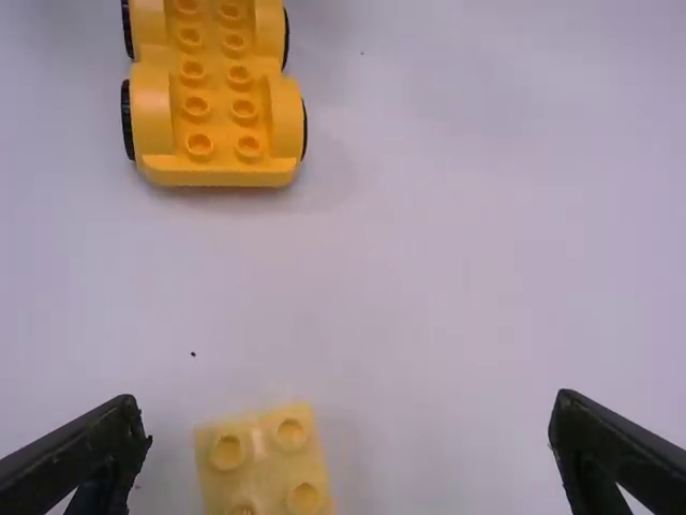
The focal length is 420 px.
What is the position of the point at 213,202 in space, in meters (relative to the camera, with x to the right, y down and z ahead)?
(-0.049, -0.023, 0.157)

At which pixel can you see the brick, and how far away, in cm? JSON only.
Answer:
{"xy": [266, 462], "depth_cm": 11.0}

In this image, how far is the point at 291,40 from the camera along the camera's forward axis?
203 millimetres

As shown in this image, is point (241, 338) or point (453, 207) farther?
point (453, 207)

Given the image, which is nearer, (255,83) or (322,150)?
(255,83)

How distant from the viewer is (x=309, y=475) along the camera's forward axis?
0.367 ft

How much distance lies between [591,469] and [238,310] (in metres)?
0.108

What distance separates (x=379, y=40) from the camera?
22.3 cm

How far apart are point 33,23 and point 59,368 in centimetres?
13.7

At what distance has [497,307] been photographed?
178 millimetres

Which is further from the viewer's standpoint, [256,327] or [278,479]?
[256,327]

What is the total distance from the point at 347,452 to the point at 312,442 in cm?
2.6

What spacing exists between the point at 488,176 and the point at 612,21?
0.722 feet

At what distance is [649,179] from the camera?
0.820ft

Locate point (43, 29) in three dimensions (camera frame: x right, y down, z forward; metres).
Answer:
(-0.118, -0.091, 0.164)

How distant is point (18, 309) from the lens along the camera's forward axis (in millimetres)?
124

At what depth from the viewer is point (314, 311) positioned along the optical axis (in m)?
0.153

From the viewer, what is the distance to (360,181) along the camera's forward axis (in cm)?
18.2
